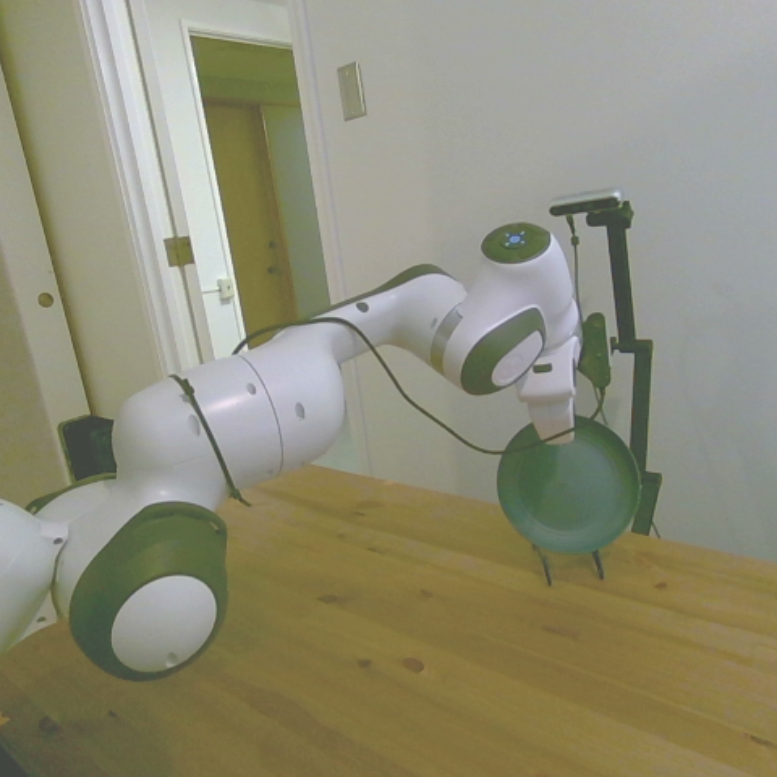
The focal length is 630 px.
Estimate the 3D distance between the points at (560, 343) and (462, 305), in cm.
13.6
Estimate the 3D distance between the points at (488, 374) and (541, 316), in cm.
8.1
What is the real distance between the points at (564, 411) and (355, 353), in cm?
24.6
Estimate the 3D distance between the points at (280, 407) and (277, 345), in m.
0.07
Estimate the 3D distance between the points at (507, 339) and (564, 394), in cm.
12.1
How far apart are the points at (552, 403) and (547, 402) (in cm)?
0.6
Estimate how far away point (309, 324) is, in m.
0.60
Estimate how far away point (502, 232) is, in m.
0.64
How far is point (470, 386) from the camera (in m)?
0.64
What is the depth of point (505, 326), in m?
0.62
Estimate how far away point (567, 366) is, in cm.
69.5
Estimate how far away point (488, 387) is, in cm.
64.0
